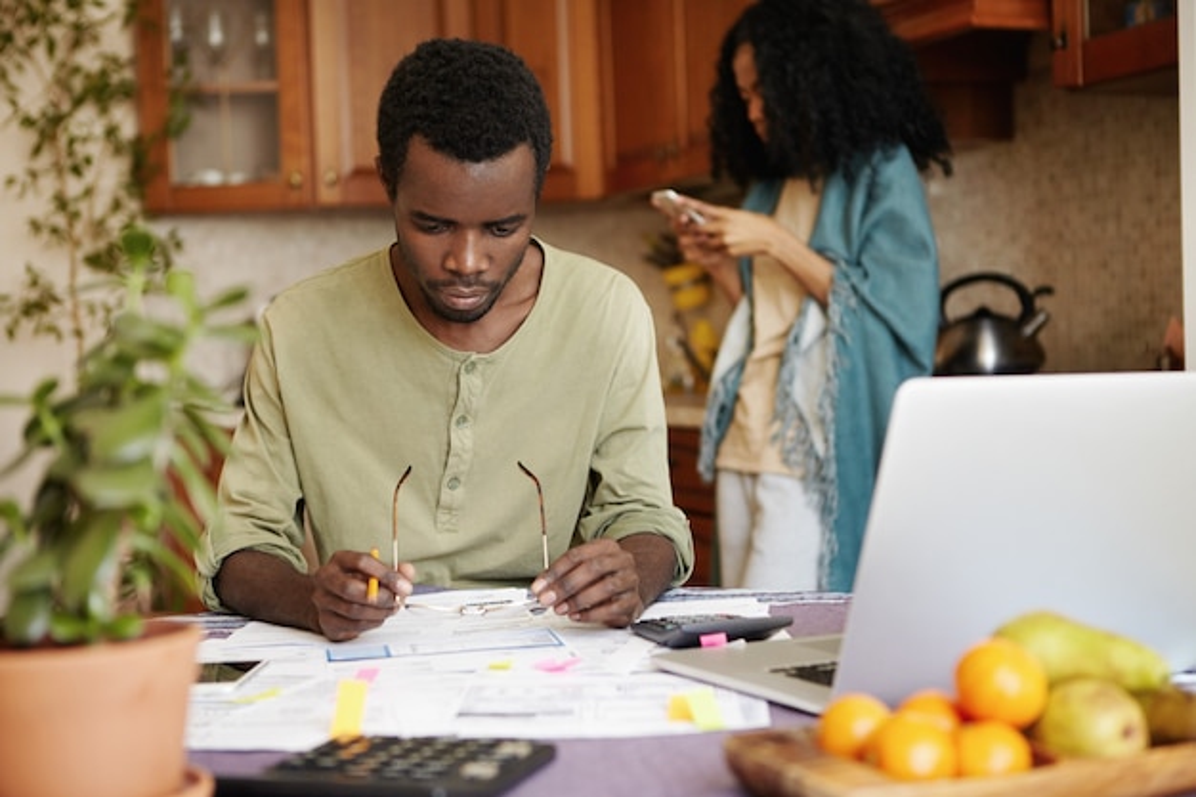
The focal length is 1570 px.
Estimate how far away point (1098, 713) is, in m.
0.890
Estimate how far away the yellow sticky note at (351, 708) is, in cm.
111.7
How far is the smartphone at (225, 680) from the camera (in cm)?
127.5
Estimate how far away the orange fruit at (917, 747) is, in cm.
83.8
